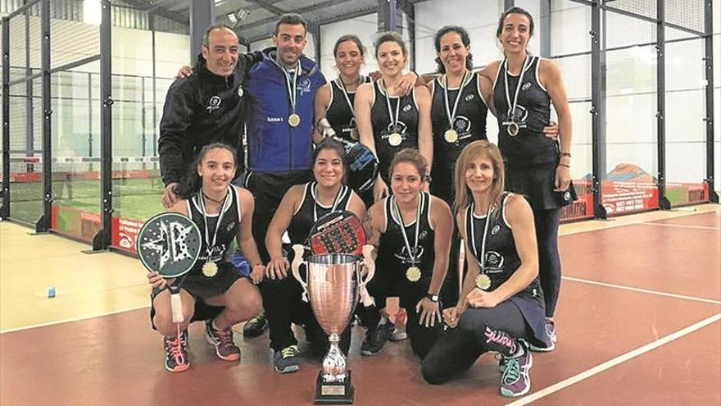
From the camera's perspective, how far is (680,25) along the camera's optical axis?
35.6ft

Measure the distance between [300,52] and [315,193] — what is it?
70cm

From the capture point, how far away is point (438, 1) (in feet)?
28.6

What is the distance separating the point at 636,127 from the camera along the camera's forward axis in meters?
11.4

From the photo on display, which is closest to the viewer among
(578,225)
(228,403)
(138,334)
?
(228,403)

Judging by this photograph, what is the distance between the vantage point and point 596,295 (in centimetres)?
415

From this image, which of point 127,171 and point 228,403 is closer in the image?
point 228,403

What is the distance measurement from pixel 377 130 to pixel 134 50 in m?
5.13

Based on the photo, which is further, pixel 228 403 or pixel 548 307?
pixel 548 307

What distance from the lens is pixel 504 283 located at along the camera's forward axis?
2.51 metres

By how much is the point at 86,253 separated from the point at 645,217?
23.1 ft

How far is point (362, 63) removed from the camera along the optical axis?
314 centimetres

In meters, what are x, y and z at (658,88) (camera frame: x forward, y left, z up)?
(10.34, -4.62, 1.77)

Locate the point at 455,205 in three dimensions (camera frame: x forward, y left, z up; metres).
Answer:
(2.74, -0.39, -0.01)

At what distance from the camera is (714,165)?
11398 millimetres

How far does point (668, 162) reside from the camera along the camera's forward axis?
11.6m

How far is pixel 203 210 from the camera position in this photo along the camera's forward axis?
110 inches

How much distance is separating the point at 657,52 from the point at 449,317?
932 cm

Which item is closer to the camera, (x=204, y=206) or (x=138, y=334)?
(x=204, y=206)

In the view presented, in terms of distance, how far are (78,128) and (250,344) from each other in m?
5.16

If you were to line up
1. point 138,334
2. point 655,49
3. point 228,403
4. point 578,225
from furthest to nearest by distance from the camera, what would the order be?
point 655,49
point 578,225
point 138,334
point 228,403

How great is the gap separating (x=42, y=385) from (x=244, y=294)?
0.85 metres

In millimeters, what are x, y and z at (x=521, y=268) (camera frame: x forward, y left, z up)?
(2486, -601, -245)
